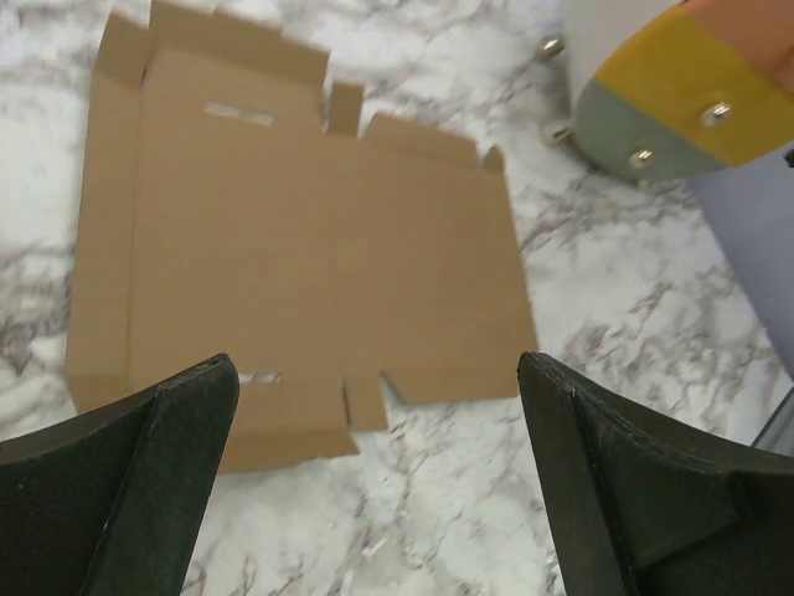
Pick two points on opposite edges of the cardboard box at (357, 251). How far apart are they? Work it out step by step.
Actual span ≈ 34.7 cm
Opposite edges: (79, 226), (522, 267)
Apparent span = √((522 − 79)² + (267 − 226)²) = 445 px
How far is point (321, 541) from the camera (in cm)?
29.9
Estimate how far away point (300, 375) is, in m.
0.324
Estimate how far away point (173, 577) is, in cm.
10.6
